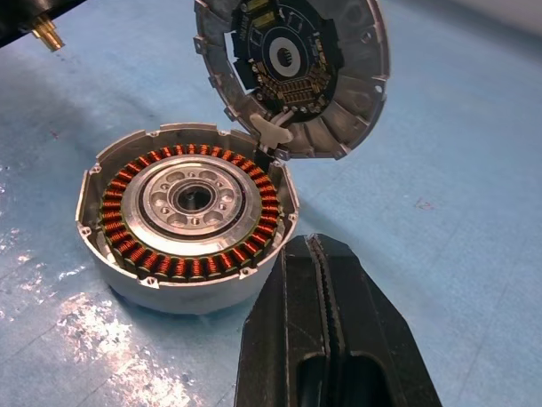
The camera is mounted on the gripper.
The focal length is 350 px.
Query: Which of the surface at (498, 112) and the surface at (31, 209) is the camera farther from?
Result: the surface at (498, 112)
Query: In the actual world, the surface at (455, 284) is how far from the surface at (350, 74)?
Result: 5.1 inches
Query: Which one's further back, the surface at (350, 74) or the surface at (460, 290)?
Result: the surface at (460, 290)
Query: Compare the depth of the surface at (331, 387) and the surface at (455, 284). Which is farther?
Result: the surface at (455, 284)
Query: Quick sanity check: the surface at (375, 177) more than 4 inches out from the camera? Return a boolean.
Result: true
Query: If you stretched a string from the surface at (498, 112) straight to the surface at (331, 387), how long would it be?
Result: 13.0 inches
